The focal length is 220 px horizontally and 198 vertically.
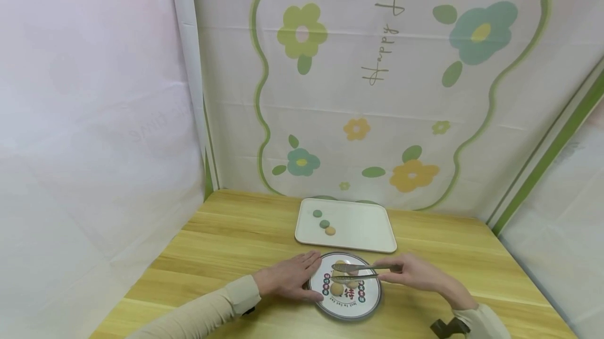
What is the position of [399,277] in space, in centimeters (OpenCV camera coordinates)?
(19.6, 24.3, 44.2)

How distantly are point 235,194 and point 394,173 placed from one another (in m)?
0.599

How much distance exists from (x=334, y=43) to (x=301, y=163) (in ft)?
1.334

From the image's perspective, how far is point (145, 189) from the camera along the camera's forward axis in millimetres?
497

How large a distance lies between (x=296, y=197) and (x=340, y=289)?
0.395 metres

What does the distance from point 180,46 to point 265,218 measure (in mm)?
599

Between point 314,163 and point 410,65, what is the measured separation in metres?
0.416

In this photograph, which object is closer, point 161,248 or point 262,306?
point 262,306

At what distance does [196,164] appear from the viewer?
2.320ft

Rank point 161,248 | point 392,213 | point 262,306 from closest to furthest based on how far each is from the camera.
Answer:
point 262,306 < point 161,248 < point 392,213

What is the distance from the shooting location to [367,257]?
60.7cm

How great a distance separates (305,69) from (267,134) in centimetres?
25.5

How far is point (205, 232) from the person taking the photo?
68.5 cm

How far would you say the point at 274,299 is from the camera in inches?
19.25

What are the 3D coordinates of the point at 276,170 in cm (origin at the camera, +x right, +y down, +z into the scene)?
(-9.4, 0.1, 80.4)

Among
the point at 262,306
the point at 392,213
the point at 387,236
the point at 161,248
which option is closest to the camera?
the point at 262,306

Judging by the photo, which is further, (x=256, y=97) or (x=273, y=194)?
(x=273, y=194)

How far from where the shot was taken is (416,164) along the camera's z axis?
2.366 ft

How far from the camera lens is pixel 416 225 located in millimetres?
811

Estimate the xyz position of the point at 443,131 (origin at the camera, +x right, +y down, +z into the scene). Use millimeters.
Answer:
(415, -127, 644)

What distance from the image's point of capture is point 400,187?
76.7 centimetres

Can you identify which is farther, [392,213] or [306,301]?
[392,213]

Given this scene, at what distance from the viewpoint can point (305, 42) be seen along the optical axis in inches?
22.41
